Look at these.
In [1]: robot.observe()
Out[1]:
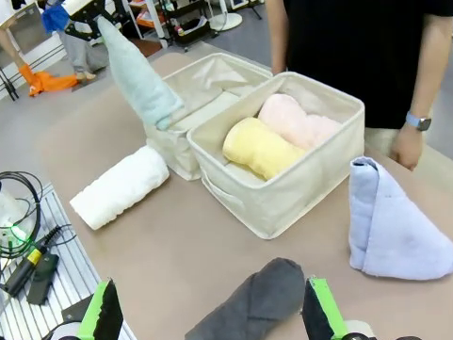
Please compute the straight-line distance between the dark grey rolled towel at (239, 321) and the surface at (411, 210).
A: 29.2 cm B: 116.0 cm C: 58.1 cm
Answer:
A: 29.2 cm
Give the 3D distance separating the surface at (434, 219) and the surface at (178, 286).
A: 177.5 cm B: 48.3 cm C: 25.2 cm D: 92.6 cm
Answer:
B: 48.3 cm
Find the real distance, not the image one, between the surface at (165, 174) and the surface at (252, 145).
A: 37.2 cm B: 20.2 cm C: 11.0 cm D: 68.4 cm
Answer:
B: 20.2 cm
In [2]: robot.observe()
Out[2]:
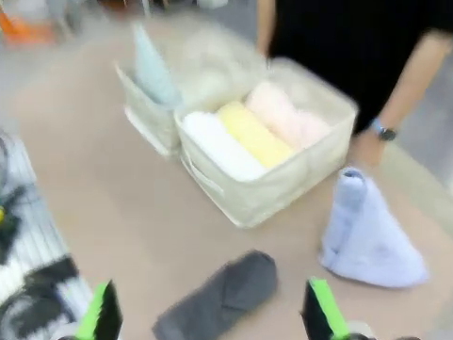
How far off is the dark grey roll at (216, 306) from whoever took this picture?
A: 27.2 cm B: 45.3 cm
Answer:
B: 45.3 cm
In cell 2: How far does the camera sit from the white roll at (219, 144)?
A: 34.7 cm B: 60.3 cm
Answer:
B: 60.3 cm
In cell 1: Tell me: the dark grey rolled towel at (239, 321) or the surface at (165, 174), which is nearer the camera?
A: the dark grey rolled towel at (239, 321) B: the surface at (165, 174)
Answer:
A: the dark grey rolled towel at (239, 321)
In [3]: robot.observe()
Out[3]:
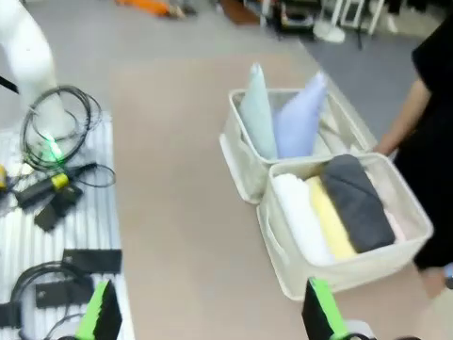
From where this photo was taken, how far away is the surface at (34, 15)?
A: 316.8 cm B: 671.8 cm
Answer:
A: 316.8 cm
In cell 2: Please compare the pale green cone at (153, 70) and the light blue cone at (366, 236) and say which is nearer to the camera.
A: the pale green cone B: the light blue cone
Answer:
B: the light blue cone
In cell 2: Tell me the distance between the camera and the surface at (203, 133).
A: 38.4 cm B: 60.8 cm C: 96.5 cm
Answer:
B: 60.8 cm
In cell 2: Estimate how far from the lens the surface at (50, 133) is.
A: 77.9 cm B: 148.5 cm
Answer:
A: 77.9 cm
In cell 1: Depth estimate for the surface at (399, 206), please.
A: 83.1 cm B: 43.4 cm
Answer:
B: 43.4 cm
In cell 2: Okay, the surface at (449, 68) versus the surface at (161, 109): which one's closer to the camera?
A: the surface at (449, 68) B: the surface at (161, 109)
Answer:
B: the surface at (161, 109)
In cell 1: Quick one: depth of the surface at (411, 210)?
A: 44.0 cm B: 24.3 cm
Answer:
A: 44.0 cm
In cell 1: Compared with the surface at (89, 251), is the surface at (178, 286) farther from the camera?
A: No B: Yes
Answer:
A: No
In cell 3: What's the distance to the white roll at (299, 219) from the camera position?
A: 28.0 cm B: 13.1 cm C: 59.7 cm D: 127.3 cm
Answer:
C: 59.7 cm
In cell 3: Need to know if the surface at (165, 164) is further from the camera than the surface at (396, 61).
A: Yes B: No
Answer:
B: No
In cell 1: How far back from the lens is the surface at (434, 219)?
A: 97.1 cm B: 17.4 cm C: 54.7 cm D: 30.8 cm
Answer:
C: 54.7 cm
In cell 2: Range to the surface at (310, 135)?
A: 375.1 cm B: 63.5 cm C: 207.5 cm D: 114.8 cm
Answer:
B: 63.5 cm
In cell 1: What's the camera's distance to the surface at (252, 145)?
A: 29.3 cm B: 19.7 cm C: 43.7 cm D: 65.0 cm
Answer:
D: 65.0 cm
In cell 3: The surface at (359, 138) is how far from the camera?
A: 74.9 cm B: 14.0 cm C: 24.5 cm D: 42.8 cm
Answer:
A: 74.9 cm
